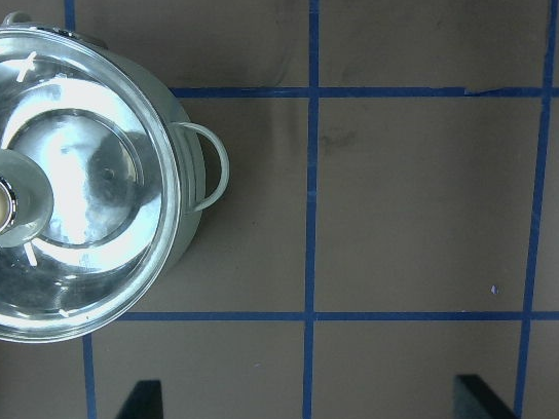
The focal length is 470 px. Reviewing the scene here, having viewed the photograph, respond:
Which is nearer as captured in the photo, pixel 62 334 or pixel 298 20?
pixel 62 334

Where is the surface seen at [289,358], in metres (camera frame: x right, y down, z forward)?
(0.011, 0.166, 0.529)

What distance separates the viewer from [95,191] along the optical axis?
1.336 ft

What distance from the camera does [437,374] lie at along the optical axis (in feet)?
1.755

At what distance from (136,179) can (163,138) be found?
7.6 centimetres

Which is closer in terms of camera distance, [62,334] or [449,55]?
[62,334]

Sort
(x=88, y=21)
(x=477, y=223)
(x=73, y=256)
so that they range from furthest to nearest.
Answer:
1. (x=477, y=223)
2. (x=88, y=21)
3. (x=73, y=256)

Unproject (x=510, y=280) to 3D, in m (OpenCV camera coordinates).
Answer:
(0.250, 0.077, 0.518)

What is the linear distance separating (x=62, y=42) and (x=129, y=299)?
0.656 feet

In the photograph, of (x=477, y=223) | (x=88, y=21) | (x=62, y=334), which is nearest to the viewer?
(x=62, y=334)

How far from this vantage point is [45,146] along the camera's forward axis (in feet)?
1.294

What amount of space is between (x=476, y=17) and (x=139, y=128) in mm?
344

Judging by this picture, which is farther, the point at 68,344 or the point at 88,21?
the point at 68,344

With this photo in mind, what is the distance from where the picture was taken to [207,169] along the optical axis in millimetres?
487

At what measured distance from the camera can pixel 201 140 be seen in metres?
0.482

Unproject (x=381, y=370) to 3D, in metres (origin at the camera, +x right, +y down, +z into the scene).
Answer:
(0.114, 0.180, 0.533)

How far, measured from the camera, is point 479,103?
486 mm

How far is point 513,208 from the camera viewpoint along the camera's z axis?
50.5cm

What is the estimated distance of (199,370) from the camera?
530 millimetres

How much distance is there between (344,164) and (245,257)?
0.144 metres

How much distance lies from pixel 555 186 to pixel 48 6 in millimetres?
548

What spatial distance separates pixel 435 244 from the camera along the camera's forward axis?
510 millimetres

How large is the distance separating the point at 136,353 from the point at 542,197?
1.540 ft
